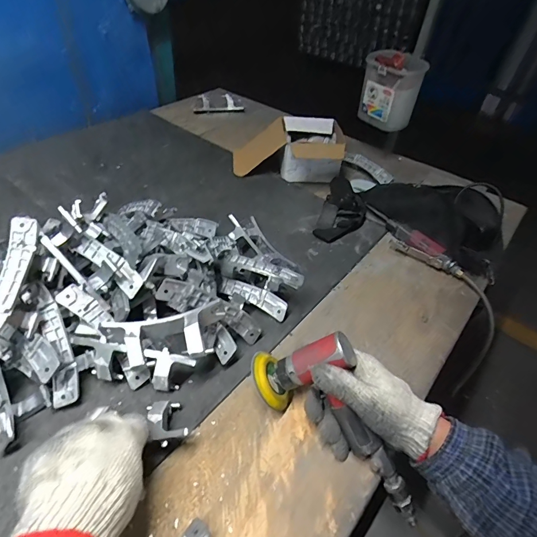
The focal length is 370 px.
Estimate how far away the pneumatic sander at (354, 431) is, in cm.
41.8
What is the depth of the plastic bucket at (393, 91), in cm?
90.3
